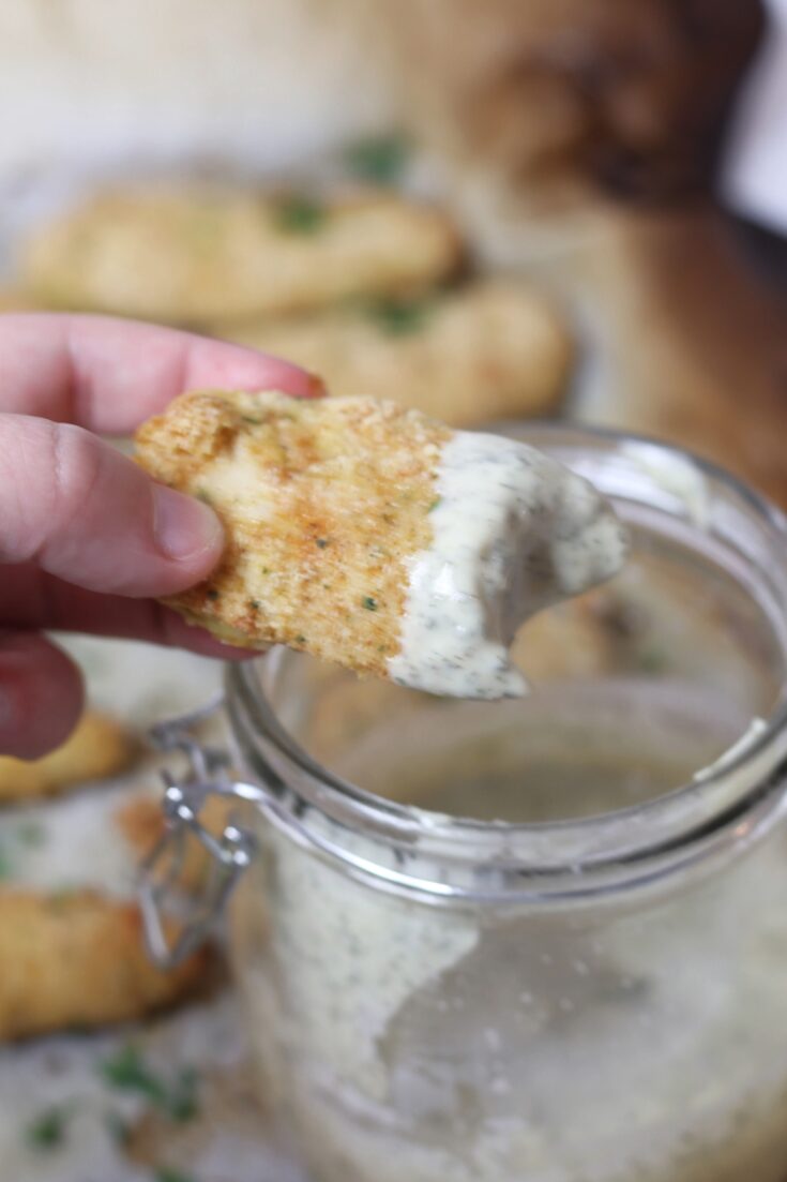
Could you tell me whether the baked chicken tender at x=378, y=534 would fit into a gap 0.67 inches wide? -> no
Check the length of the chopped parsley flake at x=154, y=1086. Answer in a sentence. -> I'd say 0.8 inches.
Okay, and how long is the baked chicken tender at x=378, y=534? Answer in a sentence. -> That's around 2.7 inches.
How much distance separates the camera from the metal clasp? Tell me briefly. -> Roughly 13.7 inches.
